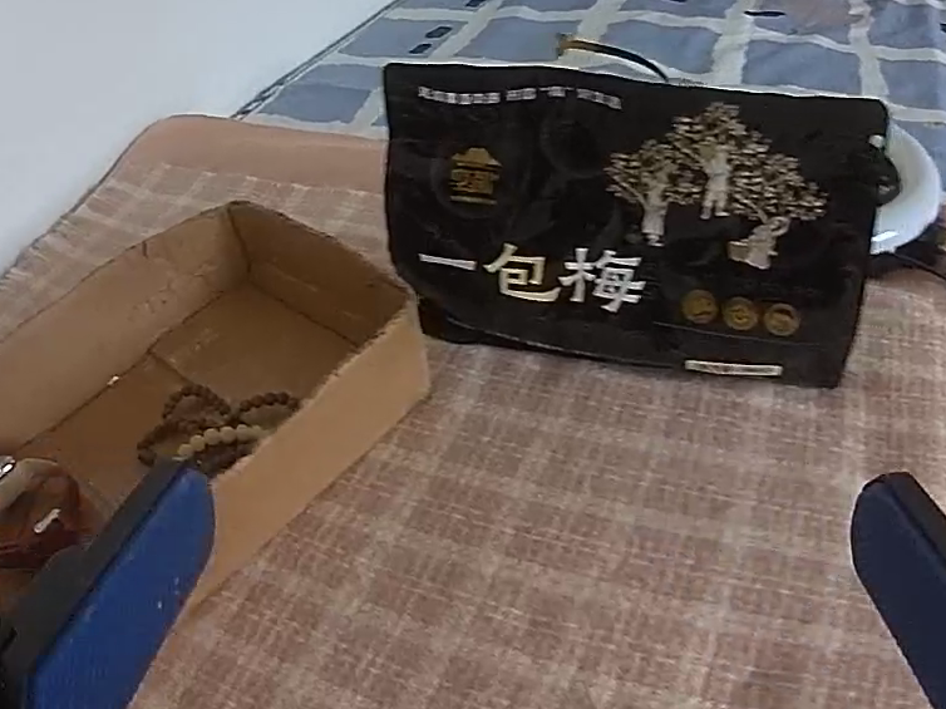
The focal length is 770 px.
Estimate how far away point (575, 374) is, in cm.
39.3
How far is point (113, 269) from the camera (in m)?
0.393
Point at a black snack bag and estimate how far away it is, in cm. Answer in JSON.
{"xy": [605, 216], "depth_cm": 36.3}
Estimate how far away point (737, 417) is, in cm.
35.8
